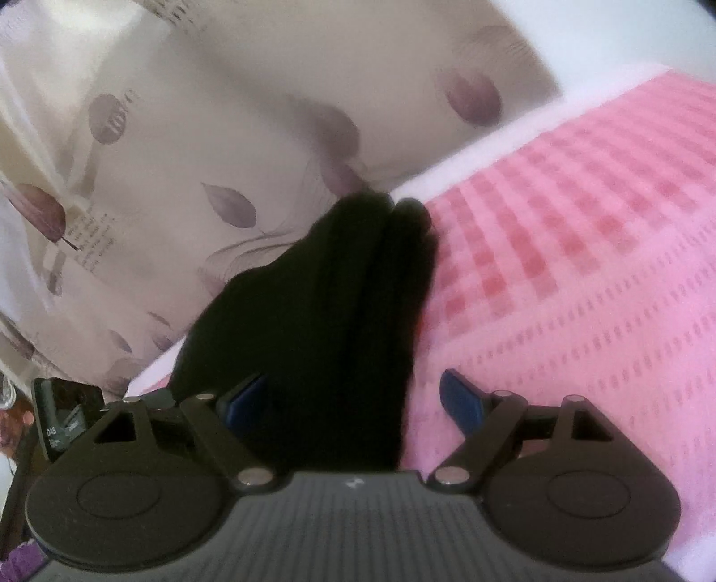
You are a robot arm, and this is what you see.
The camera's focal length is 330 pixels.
farther from viewpoint the spot at (96,229) vs the spot at (150,433) - The spot at (96,229).
true distance the spot at (570,317) to the spot at (304,554) - 5.9 inches.
farther from viewpoint the spot at (570,317) vs the spot at (334,64) - The spot at (334,64).
the spot at (567,228) depth estimate - 6.7 inches.
the spot at (96,229) → the spot at (150,433) length - 20.8 inches.
